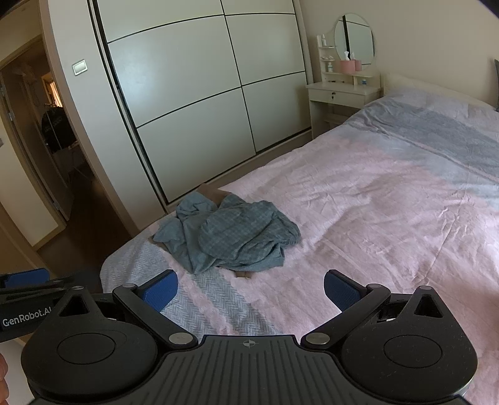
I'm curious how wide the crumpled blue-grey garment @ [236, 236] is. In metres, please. It's about 0.435 m across.
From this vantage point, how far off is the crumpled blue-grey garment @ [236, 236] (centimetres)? Maybe 62.0 cm.
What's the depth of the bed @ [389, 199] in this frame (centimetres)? Approximately 67.2 cm.
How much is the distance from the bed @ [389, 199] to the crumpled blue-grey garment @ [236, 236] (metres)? Roughly 0.508 m in a straight line.
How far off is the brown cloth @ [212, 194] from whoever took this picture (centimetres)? It's 83.0 cm away.
